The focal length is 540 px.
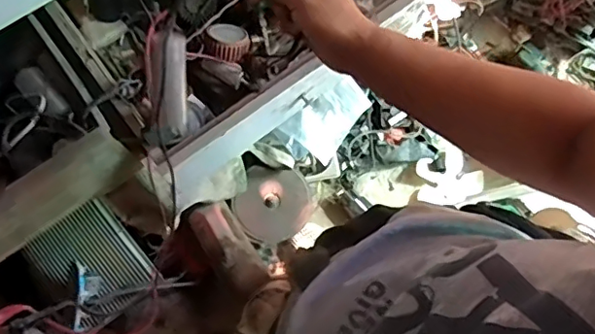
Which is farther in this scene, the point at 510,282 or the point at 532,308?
the point at 510,282

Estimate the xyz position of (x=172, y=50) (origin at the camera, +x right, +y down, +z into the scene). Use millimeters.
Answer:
(-125, -118, 546)

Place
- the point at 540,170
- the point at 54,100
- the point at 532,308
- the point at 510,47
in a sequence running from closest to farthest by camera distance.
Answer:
the point at 532,308 → the point at 540,170 → the point at 54,100 → the point at 510,47

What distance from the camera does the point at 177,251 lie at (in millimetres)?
1152

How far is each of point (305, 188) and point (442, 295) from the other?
1008 millimetres

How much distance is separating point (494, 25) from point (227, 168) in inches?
32.98

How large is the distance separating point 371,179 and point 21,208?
34.84 inches

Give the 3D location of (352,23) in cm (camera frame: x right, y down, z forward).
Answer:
(4.7, -12.3, 46.8)

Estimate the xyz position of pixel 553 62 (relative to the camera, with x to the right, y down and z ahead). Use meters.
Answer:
(0.695, -0.283, 1.474)

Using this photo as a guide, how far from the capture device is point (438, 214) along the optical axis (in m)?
0.448

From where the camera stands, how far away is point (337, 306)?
14.32 inches

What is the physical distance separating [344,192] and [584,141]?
99.7 cm

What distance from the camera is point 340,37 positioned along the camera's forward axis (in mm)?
472

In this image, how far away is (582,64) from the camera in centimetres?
146.7

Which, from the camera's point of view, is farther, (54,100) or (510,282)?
(54,100)

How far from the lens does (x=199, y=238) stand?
1188mm

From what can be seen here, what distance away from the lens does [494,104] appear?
0.422 meters

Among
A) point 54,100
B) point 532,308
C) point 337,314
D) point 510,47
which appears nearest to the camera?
point 532,308

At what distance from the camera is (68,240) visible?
114.0 cm

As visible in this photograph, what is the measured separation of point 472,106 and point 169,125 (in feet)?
1.038

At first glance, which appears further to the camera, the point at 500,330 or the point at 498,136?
the point at 498,136

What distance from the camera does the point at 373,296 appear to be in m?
0.351

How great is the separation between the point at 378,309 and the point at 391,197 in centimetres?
108.2
